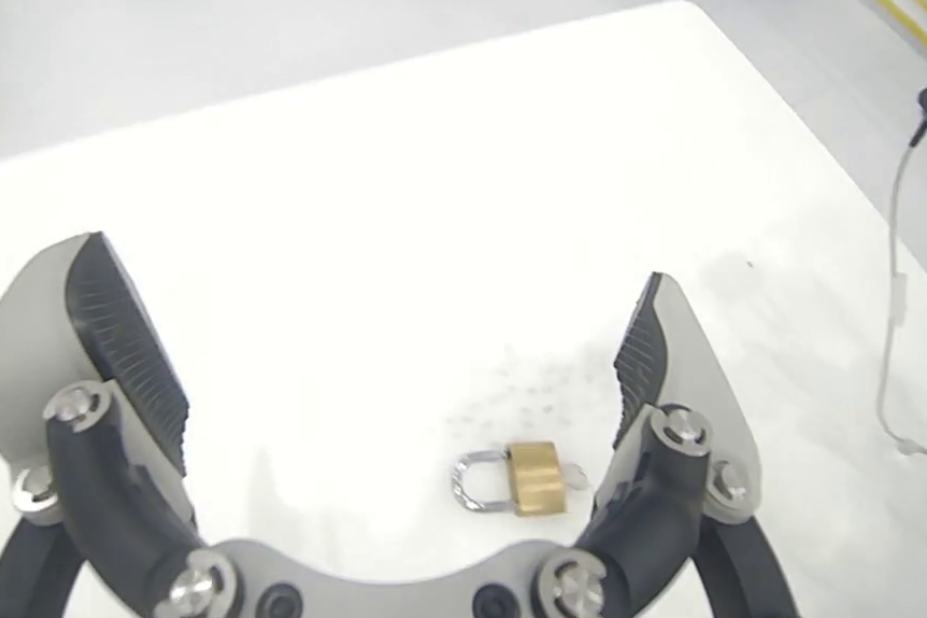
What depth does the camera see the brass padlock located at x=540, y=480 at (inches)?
13.1 inches
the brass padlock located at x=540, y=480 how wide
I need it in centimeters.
4.4 centimeters
